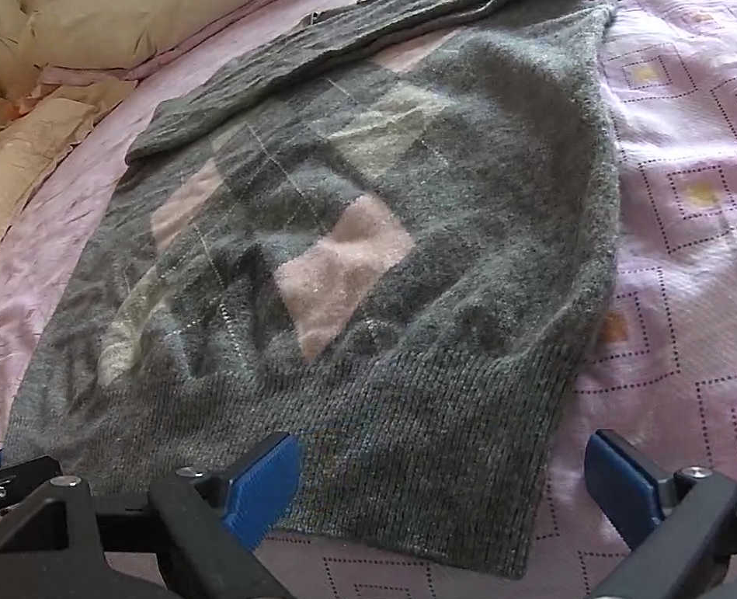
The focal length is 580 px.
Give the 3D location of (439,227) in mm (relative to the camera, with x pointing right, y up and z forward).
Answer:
(27, 28, 220)

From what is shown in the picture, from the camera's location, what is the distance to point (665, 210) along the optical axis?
16.8 cm

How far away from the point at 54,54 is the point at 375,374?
3.873ft

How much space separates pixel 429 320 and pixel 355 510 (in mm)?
67

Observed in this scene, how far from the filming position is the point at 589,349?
154 mm

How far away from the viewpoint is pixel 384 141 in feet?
0.924

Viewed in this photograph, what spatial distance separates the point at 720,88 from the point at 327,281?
0.585ft

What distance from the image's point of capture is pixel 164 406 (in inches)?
9.42

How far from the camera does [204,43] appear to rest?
2.927 feet

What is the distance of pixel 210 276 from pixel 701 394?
22.9 centimetres

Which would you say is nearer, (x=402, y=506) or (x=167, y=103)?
(x=402, y=506)

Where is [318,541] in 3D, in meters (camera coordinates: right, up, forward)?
(-0.017, -0.075, 0.169)

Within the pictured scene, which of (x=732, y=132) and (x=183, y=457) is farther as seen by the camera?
(x=183, y=457)

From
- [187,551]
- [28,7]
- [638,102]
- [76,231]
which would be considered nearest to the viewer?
[187,551]

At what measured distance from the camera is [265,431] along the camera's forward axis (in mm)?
202

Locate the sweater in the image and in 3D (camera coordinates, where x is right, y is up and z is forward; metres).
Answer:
[358,236], at (-0.004, 0.027, 0.244)

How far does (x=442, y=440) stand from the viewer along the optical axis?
0.535 feet

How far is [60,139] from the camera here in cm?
92.1
